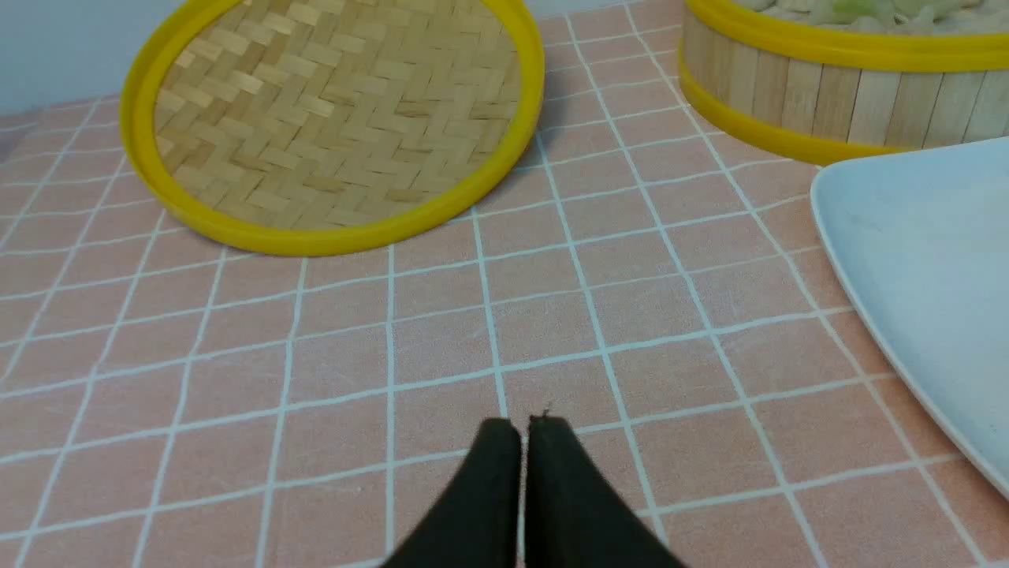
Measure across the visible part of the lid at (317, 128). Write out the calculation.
Actual size ≈ 23.4 cm
Edge pixels: (121, 128), (535, 128)
Size in pixels = 535 − 121 = 414 px
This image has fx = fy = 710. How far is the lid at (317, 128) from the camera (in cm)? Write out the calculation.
Depth = focal length × actual size / size in pixels = 710 × 23.4 / 414 = 40.1 cm
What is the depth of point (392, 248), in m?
0.37
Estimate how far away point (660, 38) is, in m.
0.53
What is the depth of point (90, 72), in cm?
54.6
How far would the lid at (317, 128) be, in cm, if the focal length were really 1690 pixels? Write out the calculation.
Depth = focal length × actual size / size in pixels = 1690 × 23.4 / 414 = 95.5 cm
